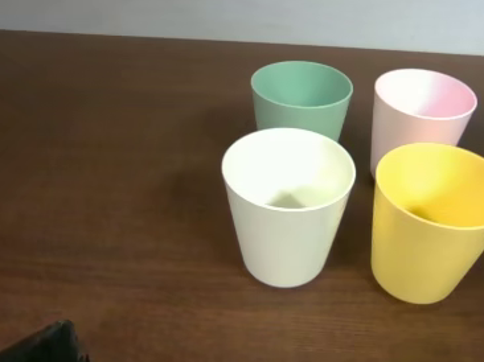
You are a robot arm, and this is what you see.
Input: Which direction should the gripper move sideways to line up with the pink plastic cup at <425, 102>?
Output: right
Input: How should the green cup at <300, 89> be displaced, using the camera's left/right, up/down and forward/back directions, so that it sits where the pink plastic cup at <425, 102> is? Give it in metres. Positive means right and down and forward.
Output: [0.104, 0.012, -0.007]
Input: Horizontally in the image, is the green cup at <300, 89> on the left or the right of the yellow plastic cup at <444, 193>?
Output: left
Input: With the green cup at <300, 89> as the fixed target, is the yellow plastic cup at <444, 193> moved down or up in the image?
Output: up
